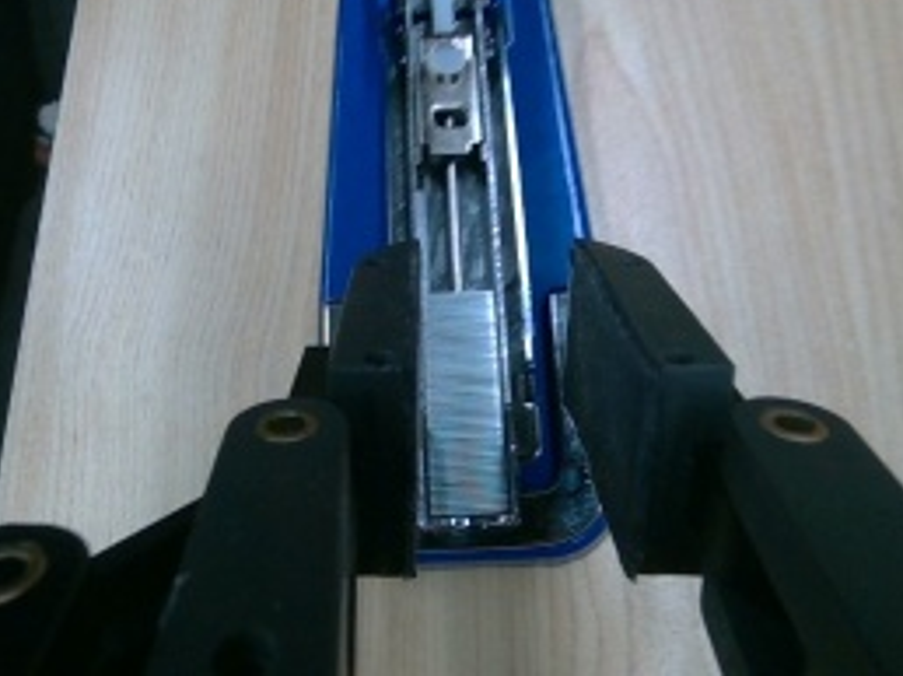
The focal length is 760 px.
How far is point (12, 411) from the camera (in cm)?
16.1
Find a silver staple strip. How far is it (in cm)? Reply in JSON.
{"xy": [470, 404], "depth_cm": 12.1}
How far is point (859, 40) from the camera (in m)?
0.174
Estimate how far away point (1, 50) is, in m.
0.246
